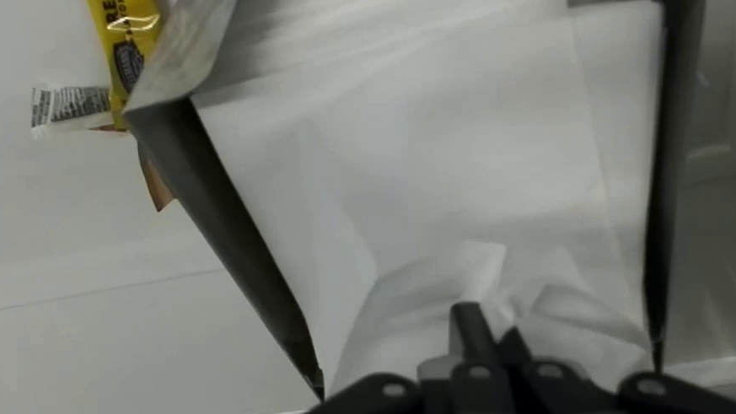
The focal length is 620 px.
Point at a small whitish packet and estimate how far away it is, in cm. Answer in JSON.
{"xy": [69, 108], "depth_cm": 26.0}
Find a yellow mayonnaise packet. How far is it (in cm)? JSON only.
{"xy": [121, 0], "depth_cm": 23.6}
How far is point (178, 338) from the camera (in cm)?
34.9
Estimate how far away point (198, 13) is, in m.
0.187
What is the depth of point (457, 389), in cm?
12.2
